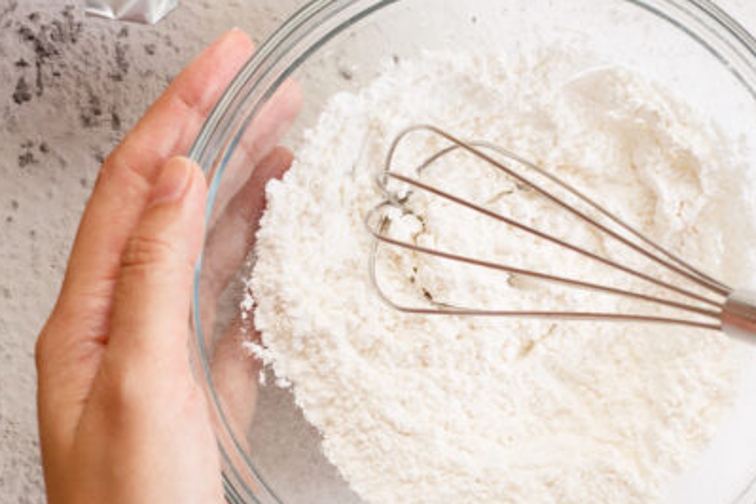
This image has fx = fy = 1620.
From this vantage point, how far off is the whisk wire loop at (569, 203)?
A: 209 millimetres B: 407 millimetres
B
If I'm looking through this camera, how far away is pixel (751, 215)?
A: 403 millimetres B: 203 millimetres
A
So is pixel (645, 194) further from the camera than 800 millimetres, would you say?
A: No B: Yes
A
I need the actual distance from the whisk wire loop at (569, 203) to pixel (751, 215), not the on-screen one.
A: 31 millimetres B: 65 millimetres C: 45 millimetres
C
